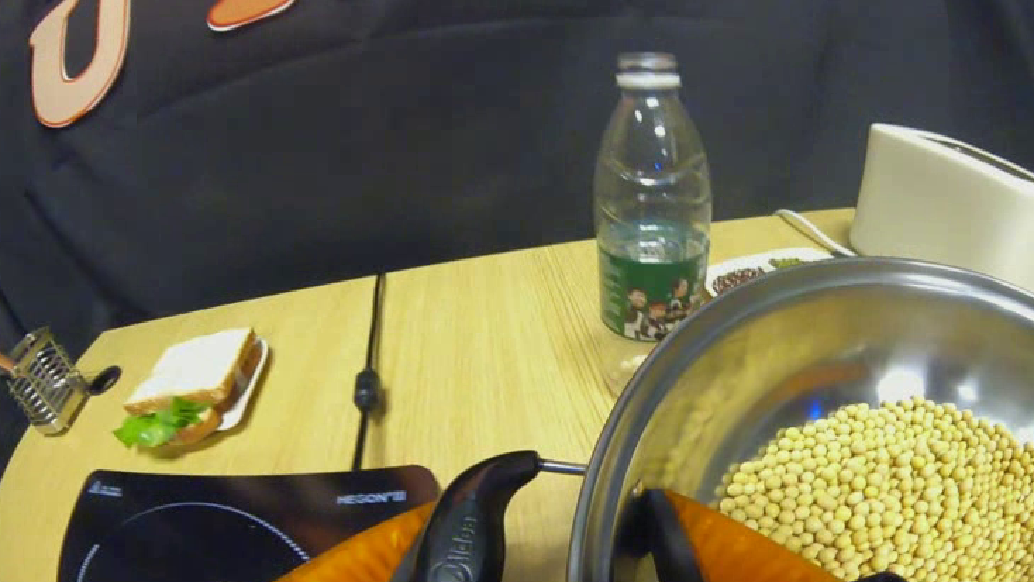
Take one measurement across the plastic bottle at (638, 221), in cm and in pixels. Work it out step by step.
True size ≈ 5.8 cm
Edge pixels: (594, 223), (710, 219)
Size in pixels = √((710 - 594)² + (223 - 219)²) = 116 px
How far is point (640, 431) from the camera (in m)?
0.12
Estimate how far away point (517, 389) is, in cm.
29.8
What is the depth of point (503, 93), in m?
0.42
